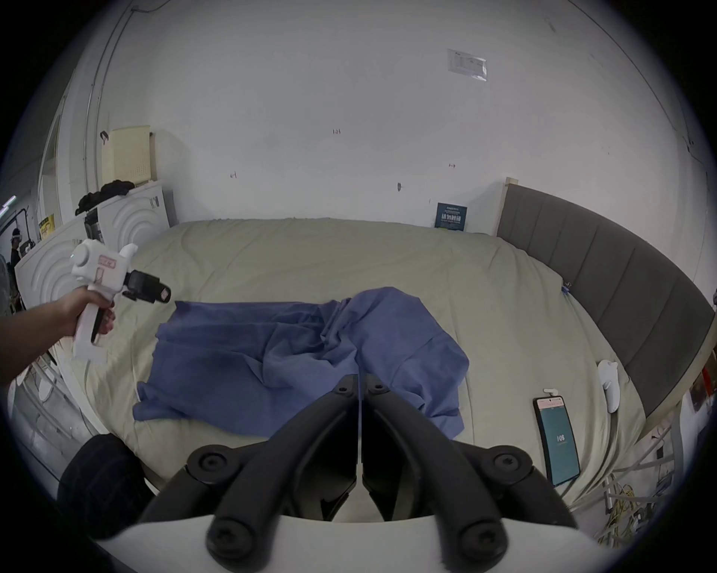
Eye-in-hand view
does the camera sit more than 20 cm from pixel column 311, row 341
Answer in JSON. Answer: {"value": true}
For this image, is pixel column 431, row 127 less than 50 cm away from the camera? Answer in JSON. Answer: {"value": false}
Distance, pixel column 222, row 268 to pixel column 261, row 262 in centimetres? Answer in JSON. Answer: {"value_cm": 12.2}
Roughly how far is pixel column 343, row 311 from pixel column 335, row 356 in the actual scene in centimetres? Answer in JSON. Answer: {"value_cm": 8.2}
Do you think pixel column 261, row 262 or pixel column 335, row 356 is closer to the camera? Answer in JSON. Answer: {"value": "pixel column 335, row 356"}
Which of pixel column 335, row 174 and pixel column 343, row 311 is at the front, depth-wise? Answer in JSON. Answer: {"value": "pixel column 343, row 311"}
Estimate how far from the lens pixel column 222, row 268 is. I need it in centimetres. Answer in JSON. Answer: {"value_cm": 54.7}
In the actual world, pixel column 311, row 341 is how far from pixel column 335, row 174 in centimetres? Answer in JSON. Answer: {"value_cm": 96.0}
